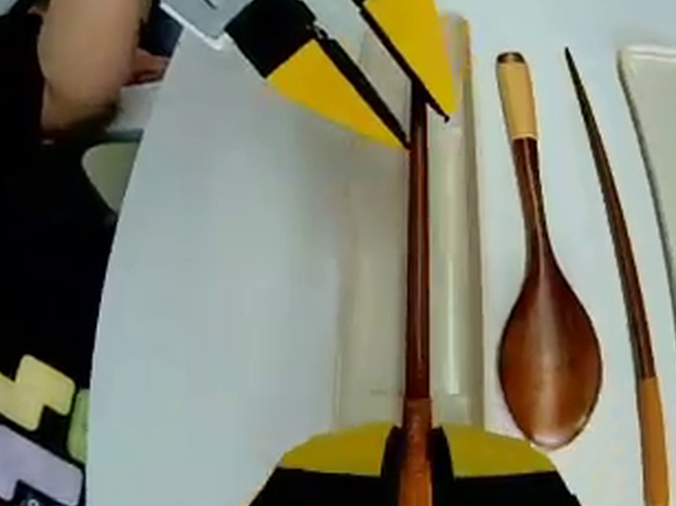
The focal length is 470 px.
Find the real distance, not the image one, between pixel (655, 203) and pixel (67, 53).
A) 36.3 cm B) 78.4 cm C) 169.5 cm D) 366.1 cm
A)
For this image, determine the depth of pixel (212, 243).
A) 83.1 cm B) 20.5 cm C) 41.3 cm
B)
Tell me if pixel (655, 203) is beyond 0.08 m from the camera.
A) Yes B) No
A)
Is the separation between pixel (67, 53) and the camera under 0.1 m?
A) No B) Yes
A)
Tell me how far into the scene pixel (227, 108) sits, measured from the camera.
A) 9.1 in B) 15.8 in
A)
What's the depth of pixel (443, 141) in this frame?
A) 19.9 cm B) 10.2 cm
A)
